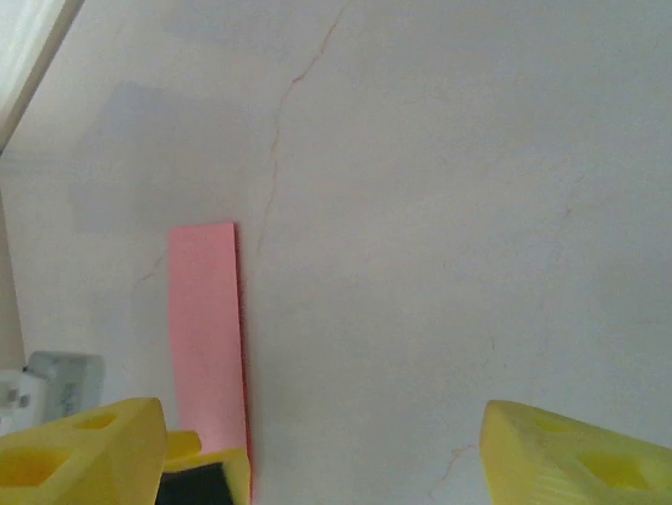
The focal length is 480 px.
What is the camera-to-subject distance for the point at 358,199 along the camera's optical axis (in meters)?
0.248

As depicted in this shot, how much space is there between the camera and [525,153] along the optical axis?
0.624 ft

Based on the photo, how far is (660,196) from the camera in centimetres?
16.2

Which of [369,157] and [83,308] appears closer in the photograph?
[369,157]

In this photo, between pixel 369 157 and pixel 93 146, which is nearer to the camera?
pixel 369 157

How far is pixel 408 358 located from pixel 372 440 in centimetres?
5.3

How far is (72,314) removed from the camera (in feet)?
1.792

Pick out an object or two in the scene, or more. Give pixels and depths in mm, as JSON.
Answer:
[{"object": "paper", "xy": [207, 325], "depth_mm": 352}]

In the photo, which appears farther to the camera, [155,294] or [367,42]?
[155,294]

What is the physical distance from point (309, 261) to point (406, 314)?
6.9cm

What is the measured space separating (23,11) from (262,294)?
456mm

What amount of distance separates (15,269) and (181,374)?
19.38 inches

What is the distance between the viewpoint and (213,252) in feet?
1.113

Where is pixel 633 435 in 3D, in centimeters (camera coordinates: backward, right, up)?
(-17.2, 10.4, -6.4)

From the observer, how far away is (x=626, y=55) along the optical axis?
0.166 meters

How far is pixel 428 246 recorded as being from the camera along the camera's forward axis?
222mm

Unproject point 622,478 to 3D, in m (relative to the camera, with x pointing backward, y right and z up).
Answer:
(-0.074, 0.043, -0.034)

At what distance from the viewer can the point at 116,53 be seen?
0.426 m
